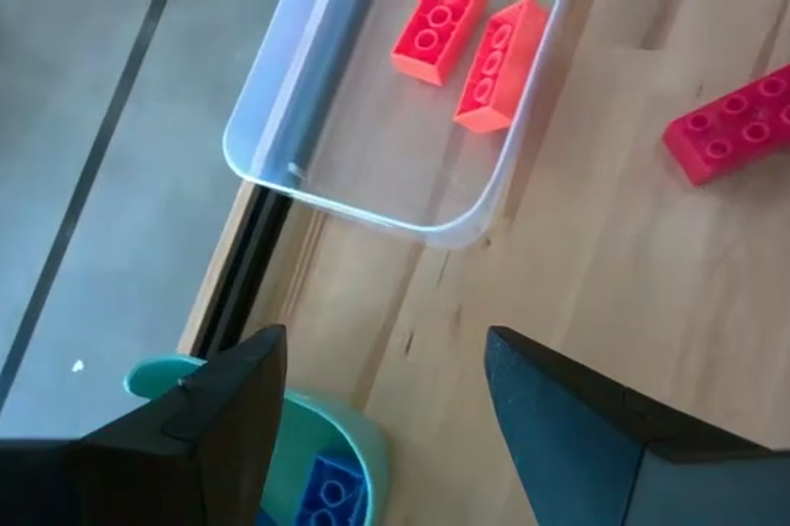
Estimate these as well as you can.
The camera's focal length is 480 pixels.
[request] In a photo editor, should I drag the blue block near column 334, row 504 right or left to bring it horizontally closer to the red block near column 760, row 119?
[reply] Right
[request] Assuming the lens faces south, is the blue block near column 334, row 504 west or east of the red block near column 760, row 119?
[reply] East
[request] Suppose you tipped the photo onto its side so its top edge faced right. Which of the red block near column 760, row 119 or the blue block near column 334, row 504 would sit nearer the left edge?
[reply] The blue block
